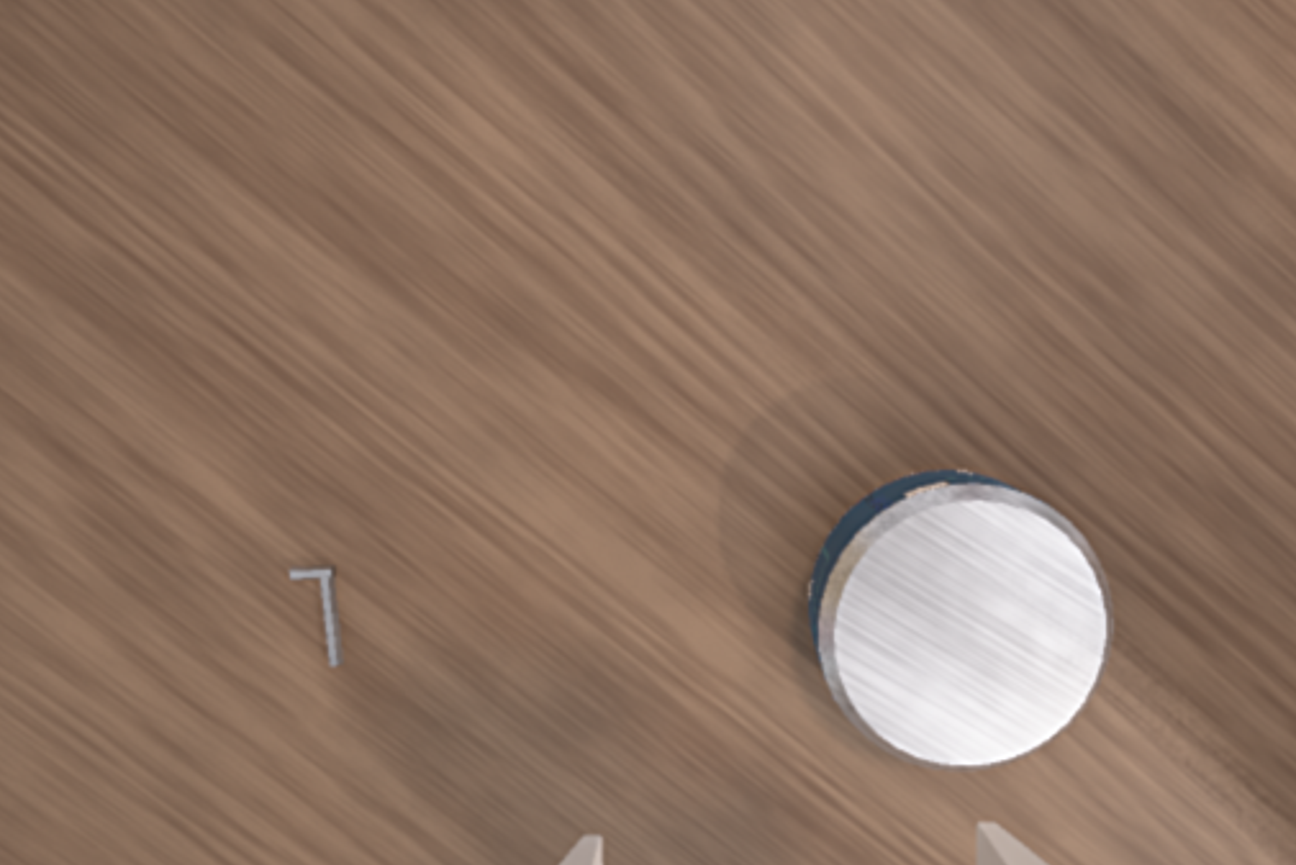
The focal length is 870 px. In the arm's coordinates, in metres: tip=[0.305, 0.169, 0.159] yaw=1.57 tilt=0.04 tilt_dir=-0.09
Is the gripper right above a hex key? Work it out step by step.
Hex key: pixel (329, 604)
Going straight down, the gripper lands at: (750, 582)
Error right in the image ≈ -0.131 m
Error up in the image ≈ -0.002 m
Image right, in the arm's axes = (cos(yaw), sin(yaw)) = (cos(1.57), sin(1.57)) = (0.001, 1.000)
Image up, in the arm's axes = (-sin(yaw), cos(yaw)) = (-1.000, 0.001)
Move = error right × image right + error up × image up = -0.131 × (0.001, 1.000) + (-0.002) × (-1.000, 0.001) = (0.002, -0.131) m
New position = tip + move = (0.305, 0.169) + (0.002, -0.131) = (0.307, 0.038) m
Length of the move = √(0.002² + (-0.131)²) = 0.131 m
Lined up (within 0.02 m)? 0.131 ≥ 0.02, so no
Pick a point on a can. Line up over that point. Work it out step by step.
Can: pixel (958, 619)
Going straight down, the gripper lands at: (750, 582)
Error right in the image ≈ 0.057 m
Error up in the image ≈ -0.002 m
Image right, in the arm's axes = (cos(yaw), sin(yaw)) = (cos(1.57), sin(1.57)) = (0.001, 1.000)
Image up, in the arm's axes = (-sin(yaw), cos(yaw)) = (-1.000, 0.001)
Move = error right × image right + error up × image up = 0.057 × (0.001, 1.000) + (-0.002) × (-1.000, 0.001) = (0.002, 0.057) m
New position = tip + move = (0.305, 0.169) + (0.002, 0.057) = (0.307, 0.226) m
Length of the move = √(0.002² + 0.057²) = 0.057 m
Already lined up (within 0.02 m)? 0.057 ≥ 0.02, so no
